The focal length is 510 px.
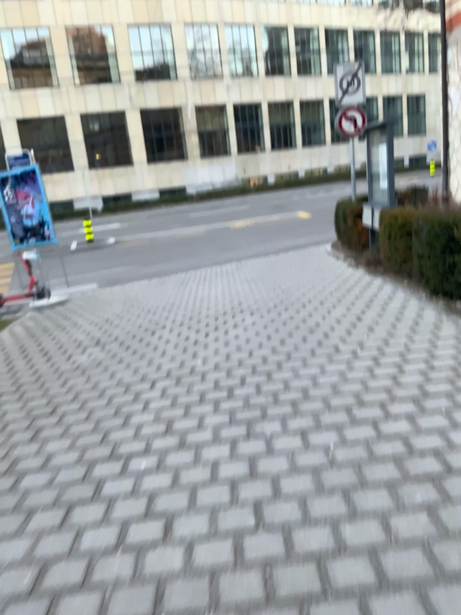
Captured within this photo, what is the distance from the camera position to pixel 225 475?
8.45ft

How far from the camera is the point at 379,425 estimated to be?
2873 mm

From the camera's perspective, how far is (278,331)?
4910 mm

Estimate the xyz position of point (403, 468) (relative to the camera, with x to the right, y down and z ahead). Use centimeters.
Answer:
(83, 80, 244)

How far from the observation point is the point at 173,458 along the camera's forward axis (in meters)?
2.82

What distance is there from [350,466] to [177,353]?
2.48 meters

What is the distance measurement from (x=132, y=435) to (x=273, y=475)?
1.07 meters

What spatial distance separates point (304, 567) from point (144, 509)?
2.76 feet

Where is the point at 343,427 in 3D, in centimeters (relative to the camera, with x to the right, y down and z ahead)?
(64, 72, 290)

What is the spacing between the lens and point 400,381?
11.2ft

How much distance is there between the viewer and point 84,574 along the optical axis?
6.59ft

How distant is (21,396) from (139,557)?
8.46 ft

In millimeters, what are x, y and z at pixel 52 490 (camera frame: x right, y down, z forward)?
(-928, 994, 2695)

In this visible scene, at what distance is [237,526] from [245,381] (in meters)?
1.65

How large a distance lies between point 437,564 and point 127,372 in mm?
3088

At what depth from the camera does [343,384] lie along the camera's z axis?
11.5ft

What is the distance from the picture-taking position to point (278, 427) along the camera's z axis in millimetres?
3012

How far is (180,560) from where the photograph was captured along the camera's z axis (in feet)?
6.59
